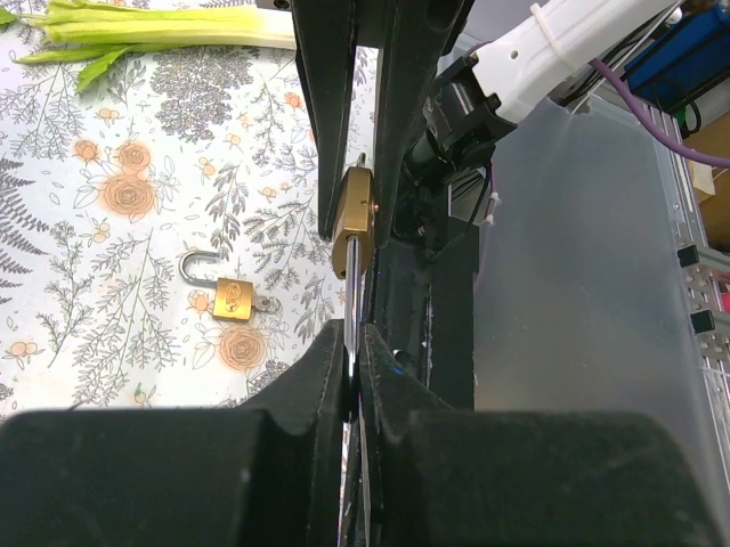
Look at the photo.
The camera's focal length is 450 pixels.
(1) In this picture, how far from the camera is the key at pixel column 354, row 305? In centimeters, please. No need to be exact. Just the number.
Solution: 13
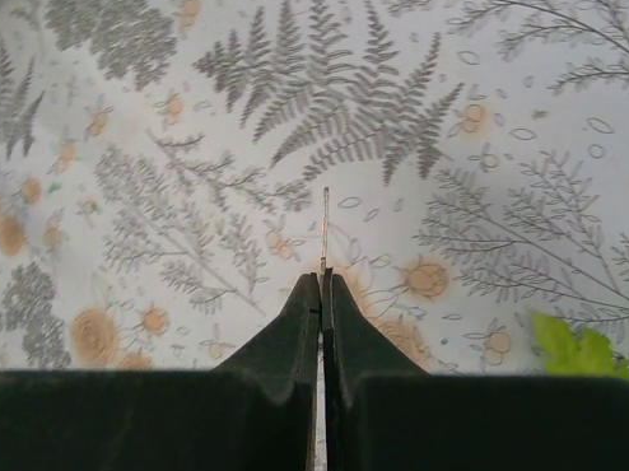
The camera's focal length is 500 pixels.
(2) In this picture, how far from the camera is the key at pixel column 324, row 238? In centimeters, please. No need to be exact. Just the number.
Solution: 27
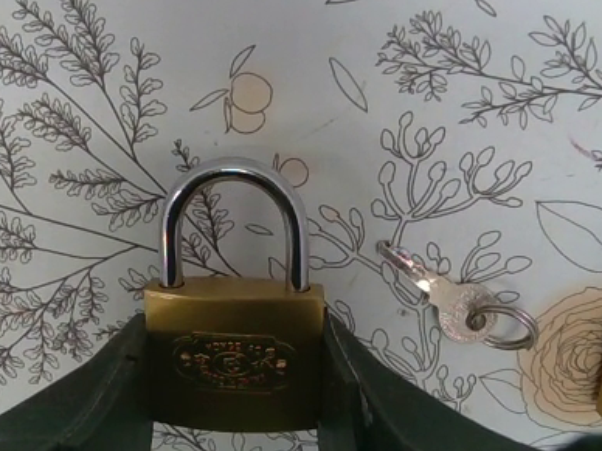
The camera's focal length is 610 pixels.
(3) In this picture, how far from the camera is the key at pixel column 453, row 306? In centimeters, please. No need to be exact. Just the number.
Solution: 15
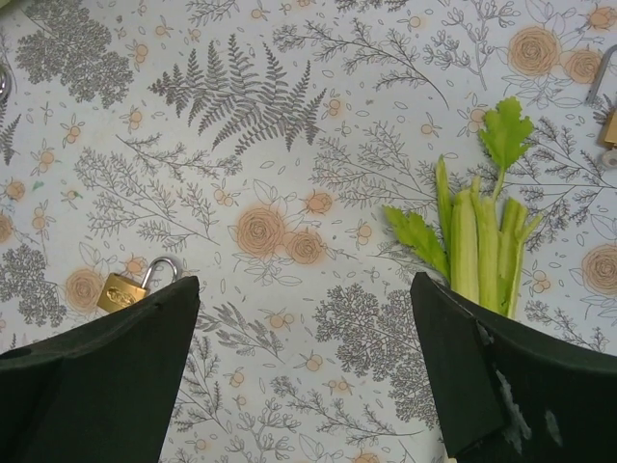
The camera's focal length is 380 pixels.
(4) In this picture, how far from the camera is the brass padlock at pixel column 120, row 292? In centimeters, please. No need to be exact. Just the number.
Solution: 33
